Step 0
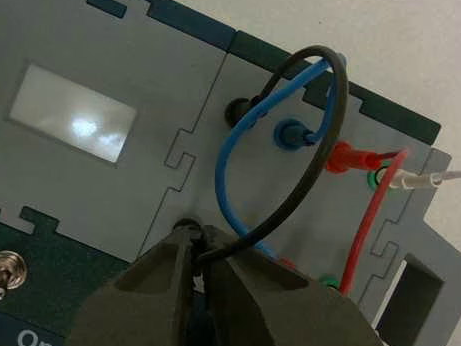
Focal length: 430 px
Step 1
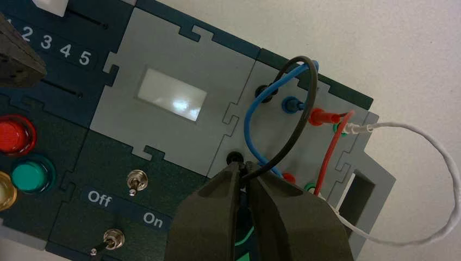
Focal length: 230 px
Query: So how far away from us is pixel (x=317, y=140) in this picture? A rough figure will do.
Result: That's 18 centimeters.
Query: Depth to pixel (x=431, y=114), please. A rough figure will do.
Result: About 27 centimeters.
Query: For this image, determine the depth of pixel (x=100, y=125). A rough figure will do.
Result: 18 centimeters or so.
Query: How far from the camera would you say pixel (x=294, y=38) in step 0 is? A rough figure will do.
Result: About 27 centimeters.
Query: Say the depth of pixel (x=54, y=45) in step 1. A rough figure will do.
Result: Roughly 17 centimeters from the viewpoint.
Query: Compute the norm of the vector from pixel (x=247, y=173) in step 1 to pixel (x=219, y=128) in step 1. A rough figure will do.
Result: That's roughly 6 centimeters.
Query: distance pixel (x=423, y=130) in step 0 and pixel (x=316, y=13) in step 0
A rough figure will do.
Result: Close to 11 centimeters.
